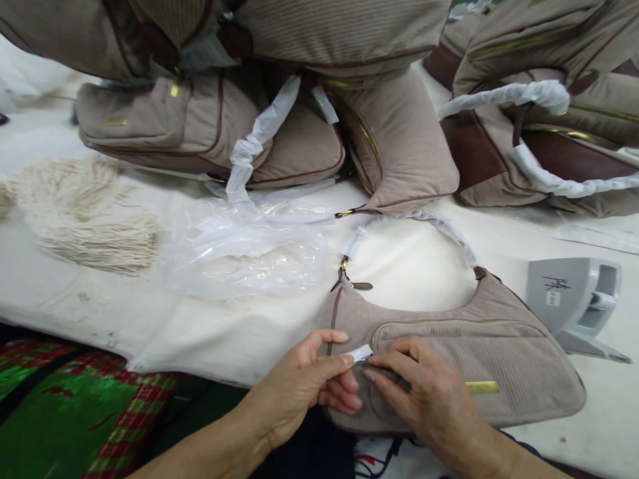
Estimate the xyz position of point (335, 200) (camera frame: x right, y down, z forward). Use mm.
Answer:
(39, -120, 480)

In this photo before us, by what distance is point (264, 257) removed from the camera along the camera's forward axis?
0.400 metres

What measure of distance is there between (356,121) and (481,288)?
43.3 centimetres

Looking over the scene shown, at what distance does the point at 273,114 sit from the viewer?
11.08 inches

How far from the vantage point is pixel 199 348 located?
0.339 metres

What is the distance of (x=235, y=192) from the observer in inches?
13.67

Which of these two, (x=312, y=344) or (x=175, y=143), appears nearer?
(x=312, y=344)

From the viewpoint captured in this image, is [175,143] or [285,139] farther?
[285,139]

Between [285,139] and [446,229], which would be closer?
[285,139]

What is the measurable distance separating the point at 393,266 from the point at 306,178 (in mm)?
274

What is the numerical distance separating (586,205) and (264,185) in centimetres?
62.6

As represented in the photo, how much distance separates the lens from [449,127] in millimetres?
434

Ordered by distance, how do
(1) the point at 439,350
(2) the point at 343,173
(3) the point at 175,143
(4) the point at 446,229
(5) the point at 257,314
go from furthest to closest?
1. (2) the point at 343,173
2. (4) the point at 446,229
3. (5) the point at 257,314
4. (3) the point at 175,143
5. (1) the point at 439,350

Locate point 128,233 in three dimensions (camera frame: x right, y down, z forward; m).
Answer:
(-0.314, -0.014, 0.384)

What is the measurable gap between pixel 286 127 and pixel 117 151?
27.8cm

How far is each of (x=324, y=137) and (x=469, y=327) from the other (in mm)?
428

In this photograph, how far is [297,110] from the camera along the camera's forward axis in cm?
33.1

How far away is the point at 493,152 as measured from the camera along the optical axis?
35.2 cm

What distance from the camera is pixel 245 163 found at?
315mm

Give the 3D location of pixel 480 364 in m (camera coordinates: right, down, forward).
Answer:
(0.187, 0.192, 0.224)

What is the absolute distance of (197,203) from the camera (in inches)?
15.29

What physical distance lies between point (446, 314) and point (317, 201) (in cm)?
37.8

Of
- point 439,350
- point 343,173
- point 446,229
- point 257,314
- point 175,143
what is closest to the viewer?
point 439,350
